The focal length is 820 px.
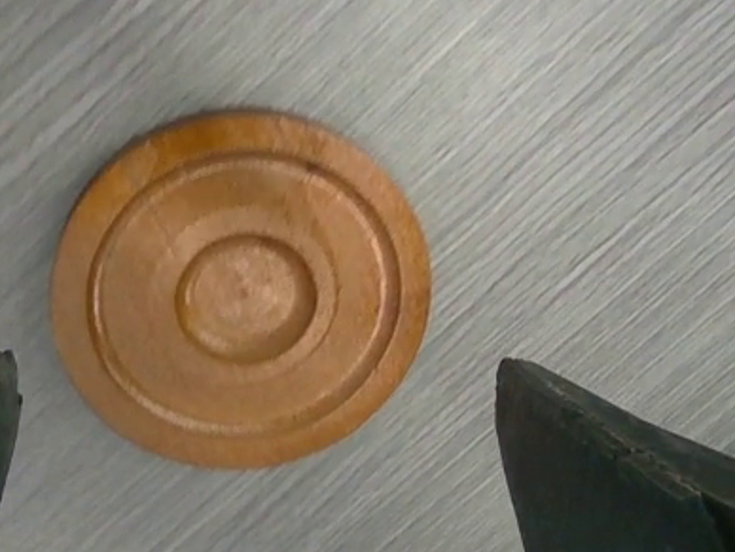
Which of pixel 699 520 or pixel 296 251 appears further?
pixel 296 251

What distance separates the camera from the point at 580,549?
4.51 inches

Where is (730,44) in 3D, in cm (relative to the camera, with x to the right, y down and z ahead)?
(10.5, -6.8, 25.3)

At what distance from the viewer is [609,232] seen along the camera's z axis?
267mm

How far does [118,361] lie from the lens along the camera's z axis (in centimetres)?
23.1

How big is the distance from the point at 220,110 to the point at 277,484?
126 millimetres

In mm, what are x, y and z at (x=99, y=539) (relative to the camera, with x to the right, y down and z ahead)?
(-89, 88, 263)

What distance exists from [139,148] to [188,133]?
1.4 centimetres

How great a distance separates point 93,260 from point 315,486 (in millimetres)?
110

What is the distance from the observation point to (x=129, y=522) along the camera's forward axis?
0.865ft

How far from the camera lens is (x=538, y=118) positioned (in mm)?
247

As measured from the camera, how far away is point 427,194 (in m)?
0.247

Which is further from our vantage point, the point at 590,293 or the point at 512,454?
the point at 590,293

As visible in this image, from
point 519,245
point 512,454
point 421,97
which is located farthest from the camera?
point 519,245

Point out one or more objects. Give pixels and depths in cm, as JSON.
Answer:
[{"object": "worktop", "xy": [601, 42], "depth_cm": 24.3}, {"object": "coaster", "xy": [239, 287], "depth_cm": 23.5}]

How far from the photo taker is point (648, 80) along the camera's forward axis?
0.823 ft

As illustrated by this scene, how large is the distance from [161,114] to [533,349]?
0.141 m

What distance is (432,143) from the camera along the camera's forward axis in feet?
0.792
